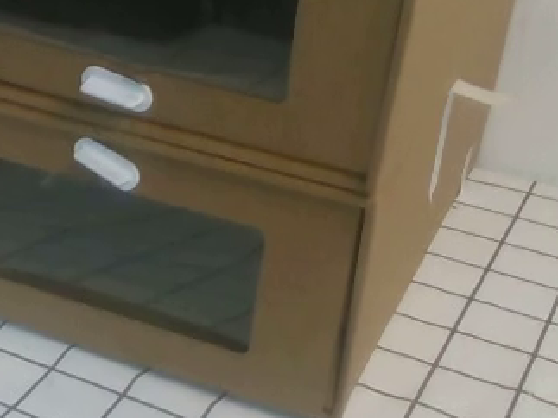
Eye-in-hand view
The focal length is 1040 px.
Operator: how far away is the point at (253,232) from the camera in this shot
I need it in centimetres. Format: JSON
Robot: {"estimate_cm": 53.5}
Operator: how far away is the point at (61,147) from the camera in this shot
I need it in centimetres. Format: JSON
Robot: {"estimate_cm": 55.9}
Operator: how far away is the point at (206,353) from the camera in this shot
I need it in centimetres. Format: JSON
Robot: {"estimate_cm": 57.6}
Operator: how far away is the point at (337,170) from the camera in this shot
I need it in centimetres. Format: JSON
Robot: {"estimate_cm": 50.4}
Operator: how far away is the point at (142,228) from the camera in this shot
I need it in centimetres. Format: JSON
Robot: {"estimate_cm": 56.4}
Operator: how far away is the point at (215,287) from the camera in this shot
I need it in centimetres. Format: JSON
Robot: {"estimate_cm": 55.9}
